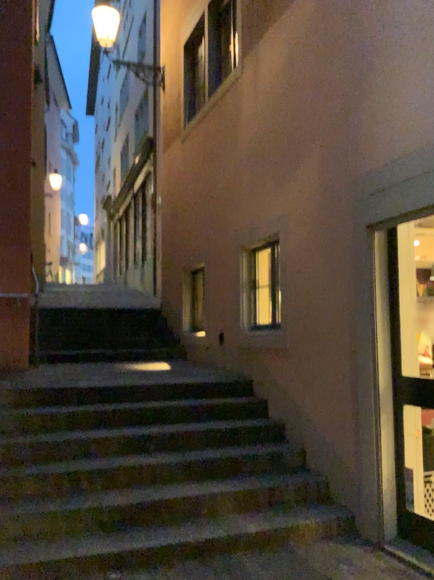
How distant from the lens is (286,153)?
4966mm

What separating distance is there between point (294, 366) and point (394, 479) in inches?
51.2

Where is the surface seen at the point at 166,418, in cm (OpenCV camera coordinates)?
(-45, 114, 485)

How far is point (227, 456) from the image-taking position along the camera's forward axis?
440 centimetres

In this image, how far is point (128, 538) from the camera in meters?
3.48

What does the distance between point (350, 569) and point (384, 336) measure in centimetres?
148

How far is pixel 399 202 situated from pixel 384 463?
1.75 m

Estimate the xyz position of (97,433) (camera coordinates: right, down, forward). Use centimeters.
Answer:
(-98, 117, 448)

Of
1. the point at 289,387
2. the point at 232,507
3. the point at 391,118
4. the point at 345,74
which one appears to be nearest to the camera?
the point at 391,118

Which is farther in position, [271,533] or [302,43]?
[302,43]

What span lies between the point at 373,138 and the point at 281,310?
70.6 inches

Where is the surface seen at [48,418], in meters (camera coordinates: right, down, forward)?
(-1.41, 1.07, 4.57)

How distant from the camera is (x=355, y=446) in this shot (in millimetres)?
3883

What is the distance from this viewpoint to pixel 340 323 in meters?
4.13

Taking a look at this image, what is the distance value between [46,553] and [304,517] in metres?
1.73

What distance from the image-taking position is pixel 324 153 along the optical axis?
438cm

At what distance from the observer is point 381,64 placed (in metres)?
3.73

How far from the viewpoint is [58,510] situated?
3551mm

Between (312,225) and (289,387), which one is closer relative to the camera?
(312,225)

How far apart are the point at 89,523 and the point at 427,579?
2.09m

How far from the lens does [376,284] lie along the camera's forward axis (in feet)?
12.2

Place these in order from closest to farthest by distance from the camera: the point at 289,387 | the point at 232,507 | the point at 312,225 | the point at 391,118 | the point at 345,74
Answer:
the point at 391,118, the point at 232,507, the point at 345,74, the point at 312,225, the point at 289,387
